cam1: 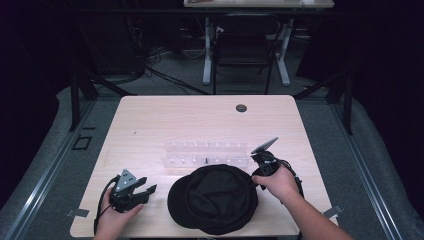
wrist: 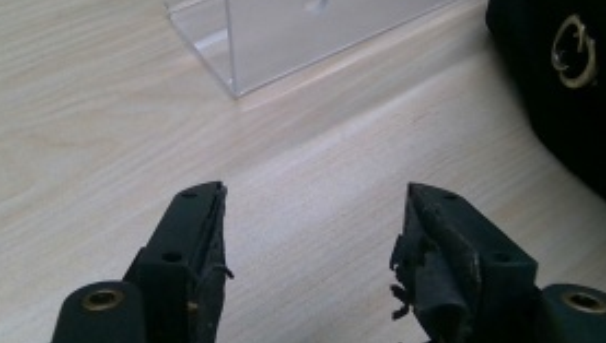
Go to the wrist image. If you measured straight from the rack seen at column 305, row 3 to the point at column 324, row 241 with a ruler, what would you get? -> about 8.6 centimeters
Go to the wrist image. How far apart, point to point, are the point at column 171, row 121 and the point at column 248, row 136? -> about 3.1 centimeters
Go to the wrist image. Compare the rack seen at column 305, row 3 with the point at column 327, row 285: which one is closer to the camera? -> the point at column 327, row 285
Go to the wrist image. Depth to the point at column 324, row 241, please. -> about 15.7 centimeters
